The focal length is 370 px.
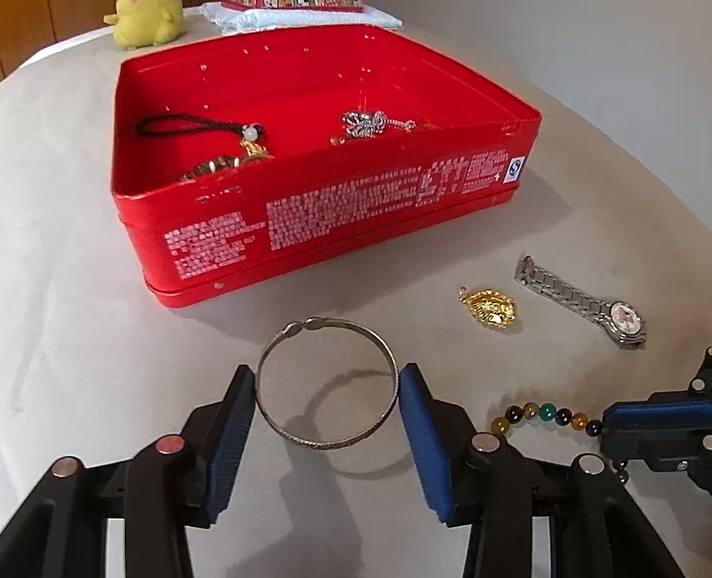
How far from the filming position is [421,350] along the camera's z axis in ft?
0.540

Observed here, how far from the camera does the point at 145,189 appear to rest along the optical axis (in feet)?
0.689

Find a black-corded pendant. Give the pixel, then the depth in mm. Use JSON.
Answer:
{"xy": [250, 134], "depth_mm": 243}

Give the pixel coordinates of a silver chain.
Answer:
[369,124]

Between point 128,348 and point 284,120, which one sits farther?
point 284,120

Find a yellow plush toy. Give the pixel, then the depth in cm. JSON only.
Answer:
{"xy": [145, 7], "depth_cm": 39.1}

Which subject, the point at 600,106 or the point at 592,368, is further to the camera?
the point at 600,106

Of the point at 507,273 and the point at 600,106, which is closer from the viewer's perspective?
the point at 507,273

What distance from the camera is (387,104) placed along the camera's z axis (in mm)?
324

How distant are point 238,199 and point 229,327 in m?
0.059

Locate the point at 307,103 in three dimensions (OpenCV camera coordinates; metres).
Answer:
(-0.043, -0.173, 0.313)

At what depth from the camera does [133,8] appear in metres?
0.383

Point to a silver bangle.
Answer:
(327, 385)

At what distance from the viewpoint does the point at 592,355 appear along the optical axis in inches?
6.74

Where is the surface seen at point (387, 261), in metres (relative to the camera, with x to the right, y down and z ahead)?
(0.017, -0.015, 0.197)

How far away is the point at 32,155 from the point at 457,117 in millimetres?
394

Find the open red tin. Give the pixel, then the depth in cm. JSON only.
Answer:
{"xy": [327, 204], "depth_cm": 16.3}

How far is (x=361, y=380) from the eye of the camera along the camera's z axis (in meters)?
0.152

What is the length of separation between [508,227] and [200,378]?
201mm

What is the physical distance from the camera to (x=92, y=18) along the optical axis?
1.140 meters

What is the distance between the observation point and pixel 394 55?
0.302 meters

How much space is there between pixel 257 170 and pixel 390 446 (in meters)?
0.118
